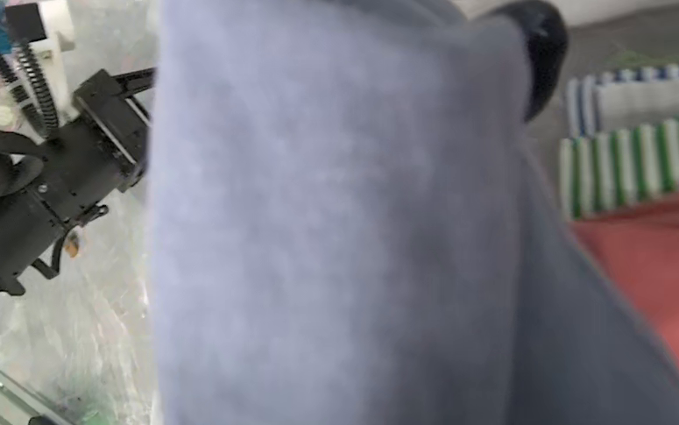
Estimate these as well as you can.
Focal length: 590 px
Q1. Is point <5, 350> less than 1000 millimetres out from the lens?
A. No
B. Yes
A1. B.

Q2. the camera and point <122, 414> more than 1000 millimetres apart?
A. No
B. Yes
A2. A.

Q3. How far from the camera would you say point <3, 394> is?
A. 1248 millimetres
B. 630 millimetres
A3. B.

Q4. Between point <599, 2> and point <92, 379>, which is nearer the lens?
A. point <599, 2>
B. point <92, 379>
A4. A.

